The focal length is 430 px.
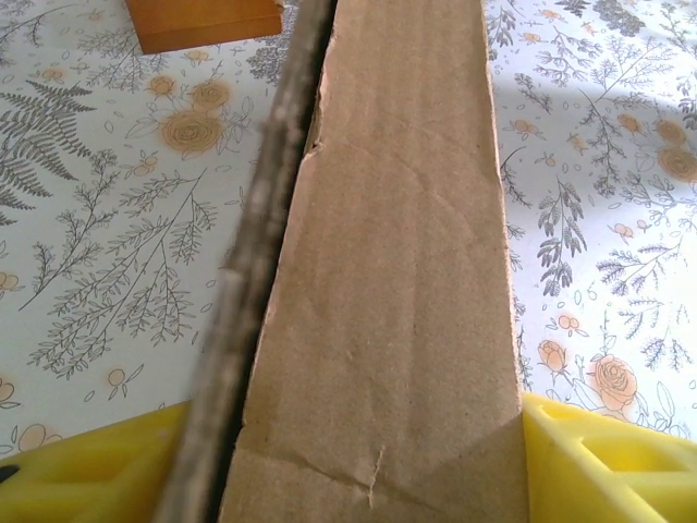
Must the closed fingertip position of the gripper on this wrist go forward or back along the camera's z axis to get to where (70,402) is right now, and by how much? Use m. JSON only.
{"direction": "forward", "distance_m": 0.118}

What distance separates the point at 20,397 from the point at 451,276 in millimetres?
234

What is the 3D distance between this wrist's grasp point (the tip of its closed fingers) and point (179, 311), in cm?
17.9

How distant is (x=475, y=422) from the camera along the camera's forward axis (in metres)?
0.07

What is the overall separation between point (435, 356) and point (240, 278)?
199mm

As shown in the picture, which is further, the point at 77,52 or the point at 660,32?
the point at 660,32

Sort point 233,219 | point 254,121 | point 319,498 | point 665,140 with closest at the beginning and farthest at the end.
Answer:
point 319,498, point 233,219, point 254,121, point 665,140

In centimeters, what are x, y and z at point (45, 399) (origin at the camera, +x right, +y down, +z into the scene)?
(-15.4, 6.9, 21.1)

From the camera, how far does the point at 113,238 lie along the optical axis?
260 millimetres

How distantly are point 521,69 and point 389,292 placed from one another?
0.40m

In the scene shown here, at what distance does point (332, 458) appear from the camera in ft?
0.22

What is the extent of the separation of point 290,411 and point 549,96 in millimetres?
405

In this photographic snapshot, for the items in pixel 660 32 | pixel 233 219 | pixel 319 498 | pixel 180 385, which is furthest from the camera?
pixel 660 32

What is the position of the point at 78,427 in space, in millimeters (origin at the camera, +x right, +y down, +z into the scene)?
(-134, 81, 206)

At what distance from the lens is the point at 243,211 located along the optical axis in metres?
0.28

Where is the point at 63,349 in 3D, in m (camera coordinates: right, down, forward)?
(-0.154, 0.046, 0.224)

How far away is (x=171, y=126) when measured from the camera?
311mm

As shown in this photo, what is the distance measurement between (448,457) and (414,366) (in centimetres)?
1.5

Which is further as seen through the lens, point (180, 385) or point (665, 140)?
point (665, 140)

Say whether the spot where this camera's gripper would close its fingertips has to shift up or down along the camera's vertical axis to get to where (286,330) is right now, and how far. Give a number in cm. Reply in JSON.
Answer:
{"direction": "up", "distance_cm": 2.2}

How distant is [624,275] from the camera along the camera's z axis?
0.29 meters

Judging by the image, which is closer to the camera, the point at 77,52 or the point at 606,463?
the point at 606,463

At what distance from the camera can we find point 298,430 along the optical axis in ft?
0.23

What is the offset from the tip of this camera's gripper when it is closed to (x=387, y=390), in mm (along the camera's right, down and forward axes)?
(4, -12, -21)

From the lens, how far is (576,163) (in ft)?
1.12

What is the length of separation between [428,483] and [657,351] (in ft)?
0.88

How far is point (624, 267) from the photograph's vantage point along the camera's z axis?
295mm
